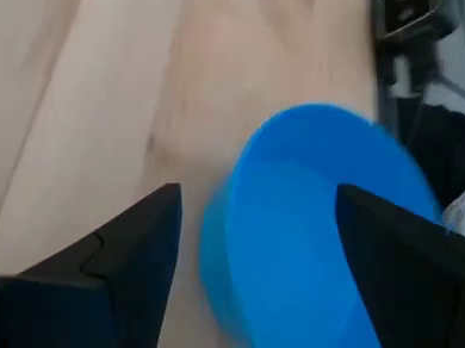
1. Teleop check — nudging the hand 0.09 m forward, would it still be short of the light blue bowl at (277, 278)? Reply YES or NO.
NO
2. I need to point straight at the light blue bowl. How much left/right, how much up/down?
0.015 m to the right / 0.075 m down
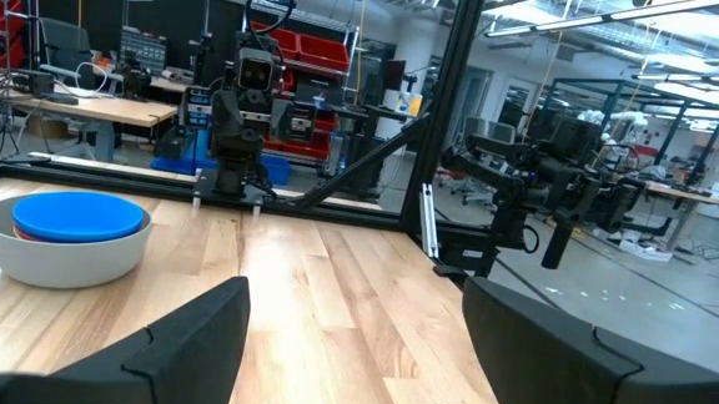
3. Teleop check — nudging the hand 0.4 m forward, would it still be short of the bowl at (51, 266)? Reply YES or NO.
NO
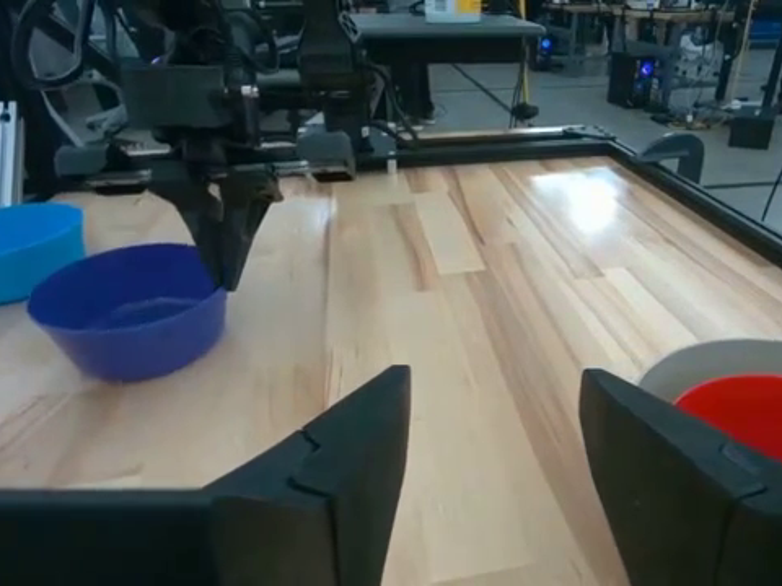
4. Teleop check — nudging the hand 0.6 m forward, would it still be short of the bowl at (129, 308)? Reply YES or NO.
NO
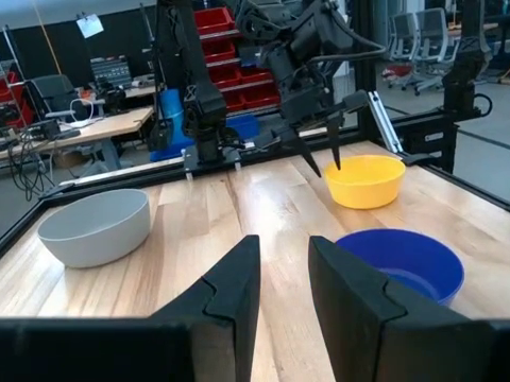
5. Teleop check — nudging the hand 0.2 m forward, would it still be short of the yellow bowl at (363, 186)? Reply YES or NO.
YES
